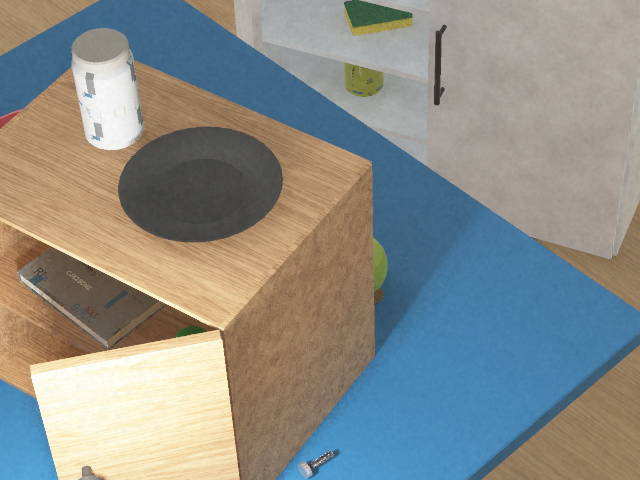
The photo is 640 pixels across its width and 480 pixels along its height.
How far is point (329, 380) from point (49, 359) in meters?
0.346

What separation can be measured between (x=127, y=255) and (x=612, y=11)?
1.258 m

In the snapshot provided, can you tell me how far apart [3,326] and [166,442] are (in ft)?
1.160

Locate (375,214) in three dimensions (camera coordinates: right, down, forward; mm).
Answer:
(71, -33, 2027)

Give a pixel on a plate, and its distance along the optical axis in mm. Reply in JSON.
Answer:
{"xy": [200, 184], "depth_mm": 1620}

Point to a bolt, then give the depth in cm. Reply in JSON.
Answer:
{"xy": [312, 465], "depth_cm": 174.8}

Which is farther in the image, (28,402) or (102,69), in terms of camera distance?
(28,402)

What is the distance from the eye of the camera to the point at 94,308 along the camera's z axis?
169.9 centimetres

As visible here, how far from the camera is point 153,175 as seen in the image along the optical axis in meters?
1.627

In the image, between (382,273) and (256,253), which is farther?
(382,273)

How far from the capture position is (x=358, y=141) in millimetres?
2122

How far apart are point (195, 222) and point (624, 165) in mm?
1372

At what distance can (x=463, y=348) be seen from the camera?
187.0 centimetres

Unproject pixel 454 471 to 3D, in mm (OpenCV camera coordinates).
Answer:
(149, 256, 1750)

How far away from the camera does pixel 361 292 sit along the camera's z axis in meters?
1.751

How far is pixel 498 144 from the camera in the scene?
9.414ft

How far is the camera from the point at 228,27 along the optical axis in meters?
3.471

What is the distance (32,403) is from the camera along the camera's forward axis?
183.6 cm
